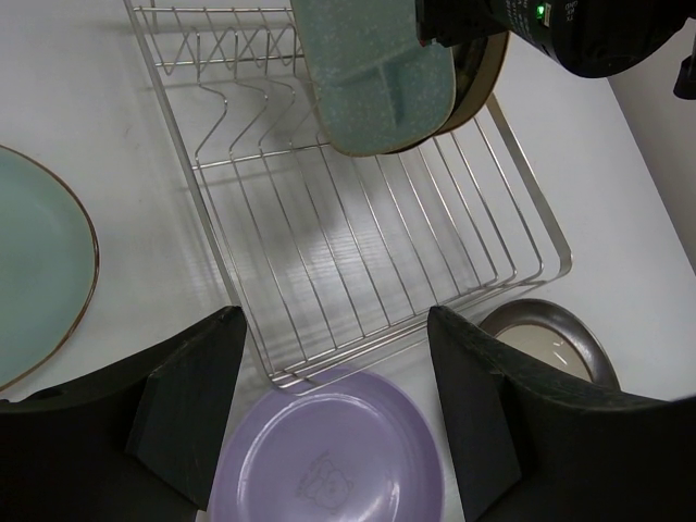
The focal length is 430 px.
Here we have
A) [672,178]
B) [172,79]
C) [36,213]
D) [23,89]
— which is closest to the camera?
[36,213]

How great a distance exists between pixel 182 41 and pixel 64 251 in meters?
0.245

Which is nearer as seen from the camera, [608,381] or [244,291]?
[244,291]

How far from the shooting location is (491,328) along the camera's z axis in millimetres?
444

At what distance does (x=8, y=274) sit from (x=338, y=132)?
0.278m

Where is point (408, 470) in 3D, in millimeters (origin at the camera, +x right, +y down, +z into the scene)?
(52, 183, 381)

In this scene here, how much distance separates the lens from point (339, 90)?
350 mm

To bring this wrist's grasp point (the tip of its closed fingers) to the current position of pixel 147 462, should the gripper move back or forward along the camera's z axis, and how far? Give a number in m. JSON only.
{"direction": "back", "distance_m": 0.071}

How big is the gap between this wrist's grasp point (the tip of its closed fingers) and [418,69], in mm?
230

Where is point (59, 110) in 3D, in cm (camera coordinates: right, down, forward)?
(-25.1, -13.5, 36.2)

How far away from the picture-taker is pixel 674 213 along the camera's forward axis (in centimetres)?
69.2

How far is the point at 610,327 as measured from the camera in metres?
0.542

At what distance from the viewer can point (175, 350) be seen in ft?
0.329

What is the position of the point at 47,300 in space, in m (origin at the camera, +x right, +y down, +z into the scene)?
(-0.227, 0.025, 0.315)

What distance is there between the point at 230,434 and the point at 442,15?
0.323 meters

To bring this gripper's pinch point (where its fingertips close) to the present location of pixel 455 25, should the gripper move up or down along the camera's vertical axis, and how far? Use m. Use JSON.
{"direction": "up", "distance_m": 0.147}

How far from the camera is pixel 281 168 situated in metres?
0.429

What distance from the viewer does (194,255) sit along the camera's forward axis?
1.218 ft

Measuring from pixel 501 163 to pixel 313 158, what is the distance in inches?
10.04

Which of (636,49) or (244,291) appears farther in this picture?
(244,291)

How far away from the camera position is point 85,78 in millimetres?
379

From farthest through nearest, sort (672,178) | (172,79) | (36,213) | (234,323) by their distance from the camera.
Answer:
(672,178)
(172,79)
(36,213)
(234,323)

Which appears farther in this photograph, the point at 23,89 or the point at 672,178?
the point at 672,178

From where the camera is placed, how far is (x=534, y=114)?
609 mm

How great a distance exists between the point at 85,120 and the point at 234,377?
0.345 m

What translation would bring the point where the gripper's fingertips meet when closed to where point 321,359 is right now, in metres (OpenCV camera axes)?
(-0.021, 0.068, 0.238)

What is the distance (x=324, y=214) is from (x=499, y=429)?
1.207 ft
